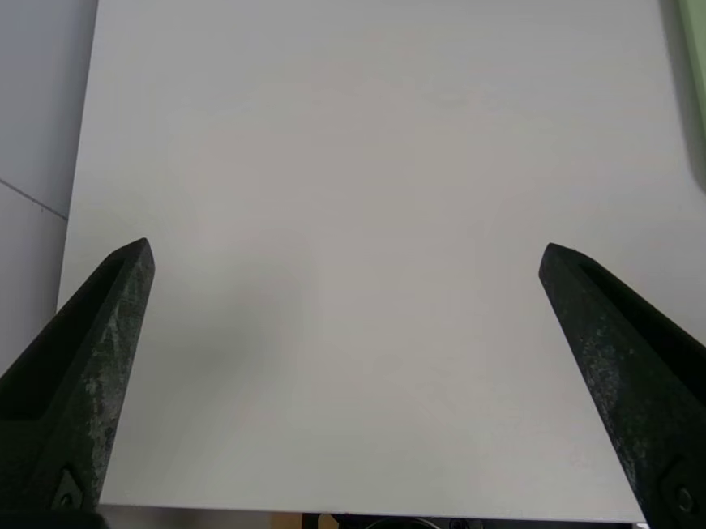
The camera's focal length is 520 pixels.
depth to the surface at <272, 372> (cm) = 32
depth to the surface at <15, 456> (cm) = 6
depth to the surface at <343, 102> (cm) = 37
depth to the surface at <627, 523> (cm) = 29
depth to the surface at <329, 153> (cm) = 36
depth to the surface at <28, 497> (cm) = 6
